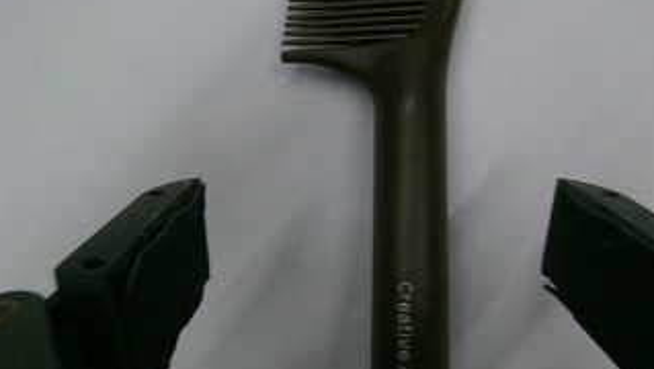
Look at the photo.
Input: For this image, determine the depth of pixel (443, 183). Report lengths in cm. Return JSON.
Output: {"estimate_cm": 11.2}
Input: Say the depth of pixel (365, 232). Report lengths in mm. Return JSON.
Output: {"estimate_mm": 121}
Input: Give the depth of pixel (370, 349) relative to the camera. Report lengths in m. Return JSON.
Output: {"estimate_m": 0.116}
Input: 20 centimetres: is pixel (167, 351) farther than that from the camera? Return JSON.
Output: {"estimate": false}
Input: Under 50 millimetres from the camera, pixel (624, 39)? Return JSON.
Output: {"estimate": false}
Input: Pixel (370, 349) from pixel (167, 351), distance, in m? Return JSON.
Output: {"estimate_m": 0.056}
